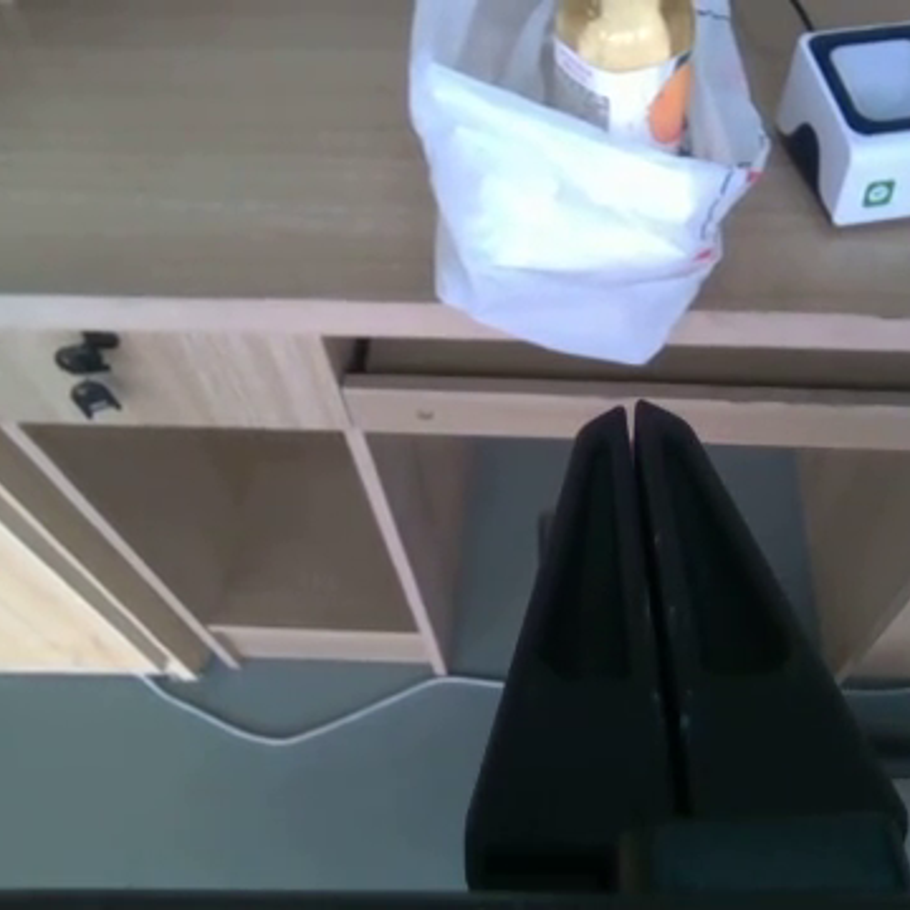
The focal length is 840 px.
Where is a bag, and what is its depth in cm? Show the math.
Location: (562, 175)
Edge pixels: (430, 182), (752, 182)
Size in the image = 752 - 430 = 322 px
True size ~ 16.6 cm
Depth = focal length * true size / size in the image = 840 * 16.6 / 322 = 43.3 cm
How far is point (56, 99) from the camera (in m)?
0.623
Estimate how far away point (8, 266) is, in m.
0.522
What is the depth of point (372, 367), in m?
0.609
